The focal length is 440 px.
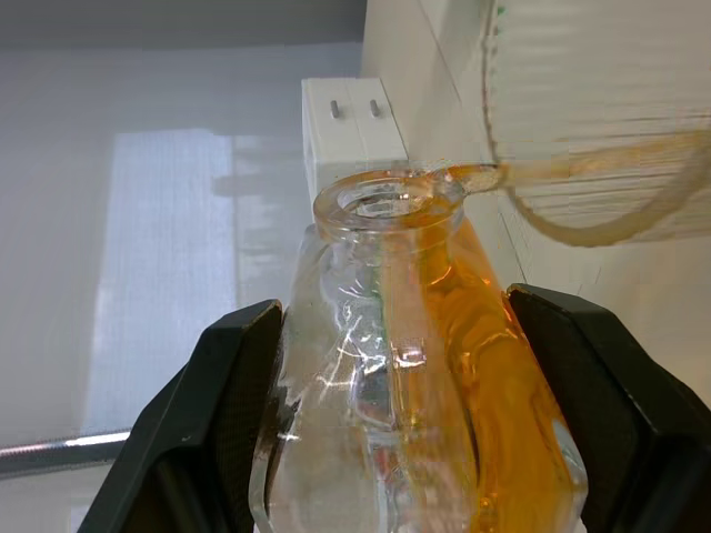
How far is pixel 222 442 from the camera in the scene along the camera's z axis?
63 mm

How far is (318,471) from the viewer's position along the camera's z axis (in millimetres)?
71

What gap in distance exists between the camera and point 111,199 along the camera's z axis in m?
0.778

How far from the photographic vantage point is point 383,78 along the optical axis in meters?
0.561

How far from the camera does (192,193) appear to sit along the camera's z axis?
2.680ft

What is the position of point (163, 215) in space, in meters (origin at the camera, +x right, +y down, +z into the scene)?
(-0.340, -0.090, 0.791)

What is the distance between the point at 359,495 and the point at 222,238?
773mm

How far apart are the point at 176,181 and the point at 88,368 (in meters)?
0.357

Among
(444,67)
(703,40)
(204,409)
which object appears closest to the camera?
(204,409)

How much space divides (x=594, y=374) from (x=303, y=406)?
46 mm

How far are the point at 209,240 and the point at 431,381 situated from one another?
2.533 feet

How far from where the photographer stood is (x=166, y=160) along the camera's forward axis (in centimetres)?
82.5

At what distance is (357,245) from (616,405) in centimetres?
5.5

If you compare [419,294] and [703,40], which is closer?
[419,294]

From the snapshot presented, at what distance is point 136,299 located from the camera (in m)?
0.720

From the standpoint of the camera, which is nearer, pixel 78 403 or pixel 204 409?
pixel 204 409

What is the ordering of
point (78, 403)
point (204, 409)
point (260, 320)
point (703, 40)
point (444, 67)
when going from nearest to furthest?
point (204, 409) < point (260, 320) < point (703, 40) < point (444, 67) < point (78, 403)

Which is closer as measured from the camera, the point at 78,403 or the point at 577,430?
the point at 577,430

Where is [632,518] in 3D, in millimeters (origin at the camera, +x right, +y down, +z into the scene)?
(40, 36, 61)

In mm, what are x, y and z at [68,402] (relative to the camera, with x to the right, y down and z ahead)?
(-420, 204, 644)

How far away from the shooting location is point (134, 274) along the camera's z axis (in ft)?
2.417

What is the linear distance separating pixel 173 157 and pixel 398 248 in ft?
2.758

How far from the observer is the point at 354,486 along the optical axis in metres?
0.070
